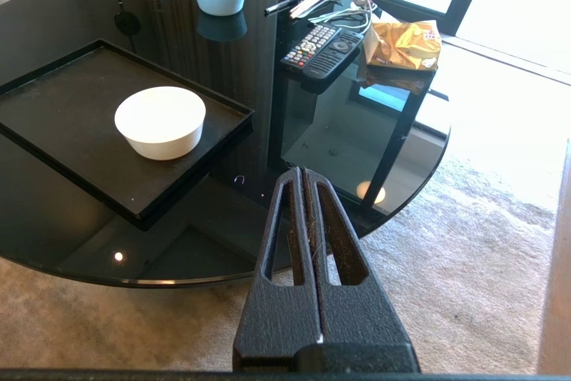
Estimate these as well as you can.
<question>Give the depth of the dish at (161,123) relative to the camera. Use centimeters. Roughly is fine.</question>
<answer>47</answer>
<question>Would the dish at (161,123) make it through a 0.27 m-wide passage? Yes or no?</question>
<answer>Yes.</answer>
